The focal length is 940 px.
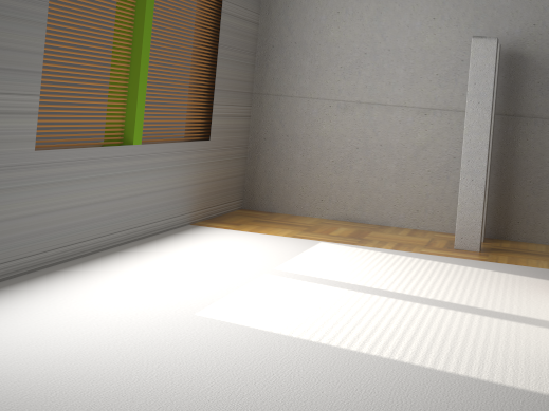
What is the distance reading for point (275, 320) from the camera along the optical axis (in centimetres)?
457

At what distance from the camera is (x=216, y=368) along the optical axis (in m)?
3.73

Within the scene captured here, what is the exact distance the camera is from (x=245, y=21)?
8.27 meters

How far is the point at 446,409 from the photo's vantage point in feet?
11.3

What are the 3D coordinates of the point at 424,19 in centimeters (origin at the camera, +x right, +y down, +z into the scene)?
(135, -167, 823)

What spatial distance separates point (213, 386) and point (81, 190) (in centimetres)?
245

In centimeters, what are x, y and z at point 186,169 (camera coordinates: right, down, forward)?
(-68, -28, 730)

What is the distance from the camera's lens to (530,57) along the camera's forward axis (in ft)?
26.3

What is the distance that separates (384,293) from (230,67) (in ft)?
10.6

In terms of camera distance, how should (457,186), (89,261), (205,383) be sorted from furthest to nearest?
(457,186), (89,261), (205,383)

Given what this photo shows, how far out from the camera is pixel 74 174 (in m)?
5.53

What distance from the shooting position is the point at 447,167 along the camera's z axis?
27.2ft

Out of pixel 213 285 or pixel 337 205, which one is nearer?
pixel 213 285

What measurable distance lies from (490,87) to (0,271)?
4.05 metres

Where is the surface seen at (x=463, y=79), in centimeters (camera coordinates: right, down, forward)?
(168, -111, 819)

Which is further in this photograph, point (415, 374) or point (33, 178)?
point (33, 178)

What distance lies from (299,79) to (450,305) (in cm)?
383

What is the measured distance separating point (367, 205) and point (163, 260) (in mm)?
3065

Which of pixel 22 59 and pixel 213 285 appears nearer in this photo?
pixel 22 59

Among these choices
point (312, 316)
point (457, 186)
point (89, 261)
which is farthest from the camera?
point (457, 186)

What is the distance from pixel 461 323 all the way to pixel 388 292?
0.73 m

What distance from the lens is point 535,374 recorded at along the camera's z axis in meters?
4.00

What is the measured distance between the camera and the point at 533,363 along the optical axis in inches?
164
